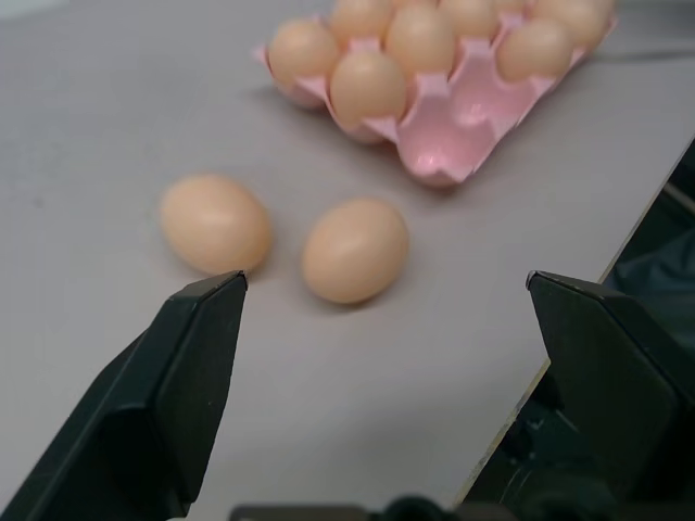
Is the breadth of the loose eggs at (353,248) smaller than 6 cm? Yes
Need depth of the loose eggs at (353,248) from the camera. Around 15.8 cm
